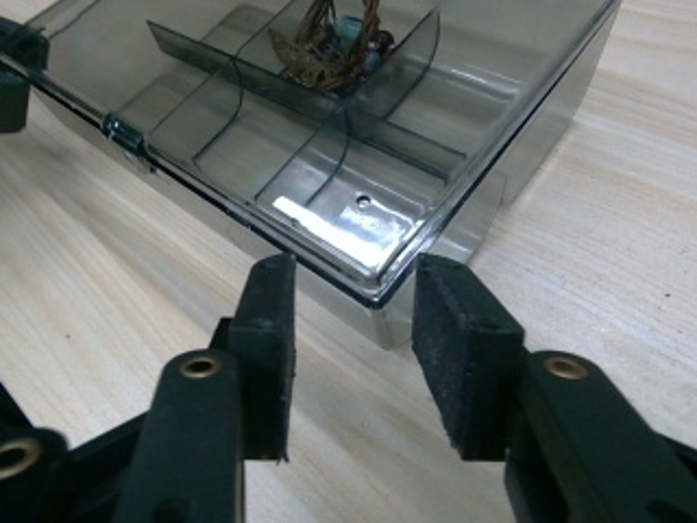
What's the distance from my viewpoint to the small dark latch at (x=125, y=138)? 139 mm
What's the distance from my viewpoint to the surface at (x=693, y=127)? 172 mm
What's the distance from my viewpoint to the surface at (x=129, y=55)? 214 mm
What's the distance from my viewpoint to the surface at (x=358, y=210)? 175 mm
